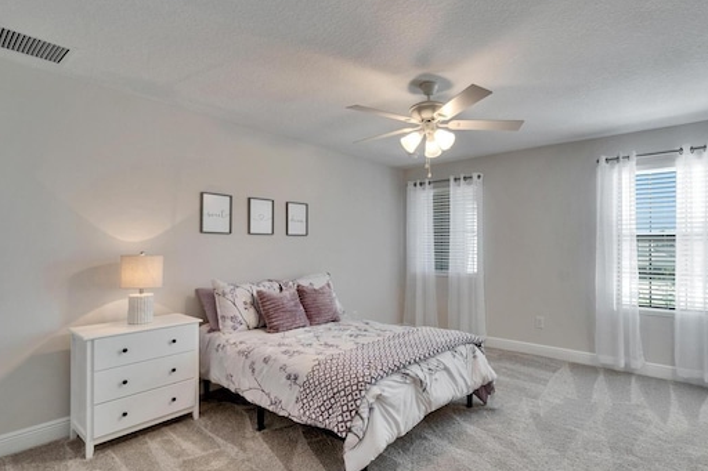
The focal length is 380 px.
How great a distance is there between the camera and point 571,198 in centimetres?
415

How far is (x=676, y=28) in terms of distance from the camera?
1.99 metres

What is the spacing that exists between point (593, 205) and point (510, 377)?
2.07 metres

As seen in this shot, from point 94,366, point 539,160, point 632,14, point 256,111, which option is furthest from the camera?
point 539,160

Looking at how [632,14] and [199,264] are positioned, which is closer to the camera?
[632,14]

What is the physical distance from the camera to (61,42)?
2458mm

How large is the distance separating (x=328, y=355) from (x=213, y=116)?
245 centimetres

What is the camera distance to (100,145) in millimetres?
3051

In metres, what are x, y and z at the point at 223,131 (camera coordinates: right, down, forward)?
(-1.20, -0.96, 3.77)

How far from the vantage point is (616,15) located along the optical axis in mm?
1905

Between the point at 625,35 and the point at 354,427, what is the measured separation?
2.63m

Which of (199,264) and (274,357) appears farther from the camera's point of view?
(199,264)

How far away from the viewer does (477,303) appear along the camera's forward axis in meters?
4.77

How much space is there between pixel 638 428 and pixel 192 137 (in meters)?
4.24

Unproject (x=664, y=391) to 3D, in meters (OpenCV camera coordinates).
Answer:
(2.79, 1.40, 3.16)

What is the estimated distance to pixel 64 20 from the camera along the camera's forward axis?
223 cm

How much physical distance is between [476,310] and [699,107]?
2.99m

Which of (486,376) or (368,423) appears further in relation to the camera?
(486,376)

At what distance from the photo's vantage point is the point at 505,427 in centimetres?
263

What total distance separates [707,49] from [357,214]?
3.62m

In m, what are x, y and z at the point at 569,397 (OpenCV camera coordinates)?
(1.86, 1.40, 3.11)

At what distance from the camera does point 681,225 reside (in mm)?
3390

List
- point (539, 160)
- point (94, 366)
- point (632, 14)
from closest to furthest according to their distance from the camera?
point (632, 14)
point (94, 366)
point (539, 160)
